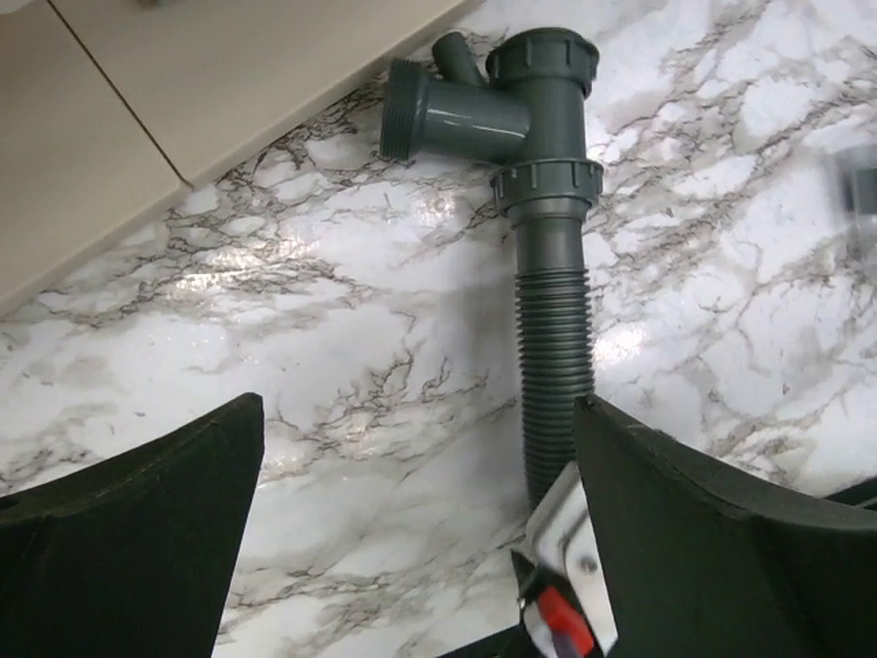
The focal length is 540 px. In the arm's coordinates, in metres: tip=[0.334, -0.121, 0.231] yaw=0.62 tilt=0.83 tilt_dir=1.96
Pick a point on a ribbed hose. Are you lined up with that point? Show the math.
Ribbed hose: pixel (552, 295)
Where the gripper would land if lowered straight down: (356, 340)
Offset right in the image ≈ 0.107 m
Offset up in the image ≈ 0.029 m
Image right, in the arm's axes = (cos(yaw), sin(yaw)) = (cos(0.62), sin(0.62)) = (0.814, 0.581)
Image up, in the arm's axes = (-sin(yaw), cos(yaw)) = (-0.581, 0.814)
Move = offset right * image right + offset up * image up = 0.107 * (0.814, 0.581) + 0.029 * (-0.581, 0.814) = (0.070, 0.086) m
New position = tip + move = (0.334, -0.121) + (0.070, 0.086) = (0.404, -0.035) m
Length of the move = sqrt(0.070^2 + 0.086^2) = 0.111 m
Lined up (within 0.02 m)? 0.111 >= 0.02, so no
